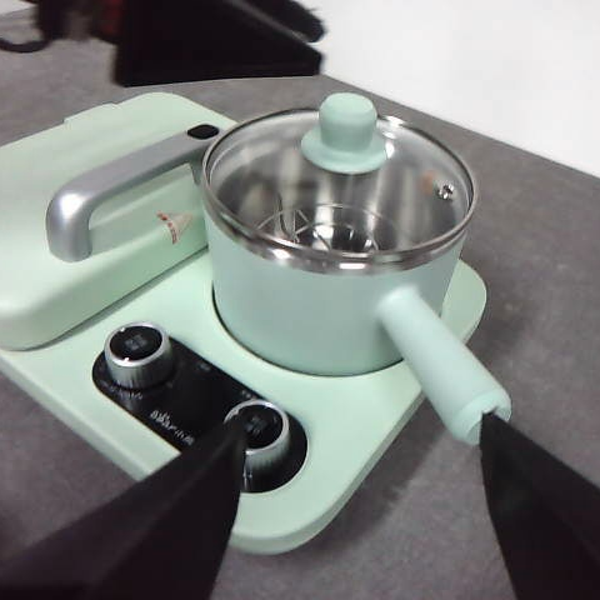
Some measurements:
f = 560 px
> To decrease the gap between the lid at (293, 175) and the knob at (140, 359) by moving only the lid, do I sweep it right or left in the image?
left
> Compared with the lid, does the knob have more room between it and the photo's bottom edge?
no
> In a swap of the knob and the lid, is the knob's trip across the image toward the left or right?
right
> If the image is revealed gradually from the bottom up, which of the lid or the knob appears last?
the lid
